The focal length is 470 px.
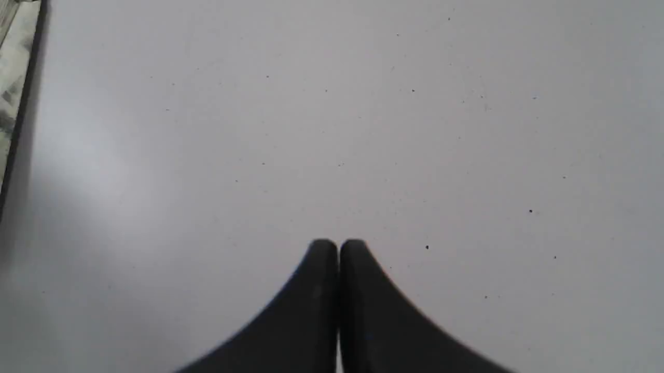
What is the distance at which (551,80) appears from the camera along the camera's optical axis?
32.2cm

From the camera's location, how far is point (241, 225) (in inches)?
11.60

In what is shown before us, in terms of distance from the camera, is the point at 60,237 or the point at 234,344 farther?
the point at 60,237

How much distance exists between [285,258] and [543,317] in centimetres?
15.1

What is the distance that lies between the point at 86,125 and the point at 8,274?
105 millimetres

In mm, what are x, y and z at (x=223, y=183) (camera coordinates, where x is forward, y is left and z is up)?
(305, 73, -14)

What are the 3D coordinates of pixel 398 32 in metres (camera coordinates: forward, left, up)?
(0.342, -0.045, 0.093)

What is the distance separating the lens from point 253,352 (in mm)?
66

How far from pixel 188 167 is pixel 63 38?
0.150 m

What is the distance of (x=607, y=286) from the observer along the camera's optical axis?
0.889 ft

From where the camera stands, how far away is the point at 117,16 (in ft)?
1.178

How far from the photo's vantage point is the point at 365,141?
31.1 centimetres

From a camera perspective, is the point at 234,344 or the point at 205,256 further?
the point at 205,256

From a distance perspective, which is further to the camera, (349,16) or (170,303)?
(349,16)

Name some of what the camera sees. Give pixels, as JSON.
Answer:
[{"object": "fan", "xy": [11, 78]}]

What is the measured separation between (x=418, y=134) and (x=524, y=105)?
7.3 centimetres

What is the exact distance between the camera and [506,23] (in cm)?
34.1

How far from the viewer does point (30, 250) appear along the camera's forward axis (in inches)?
11.66
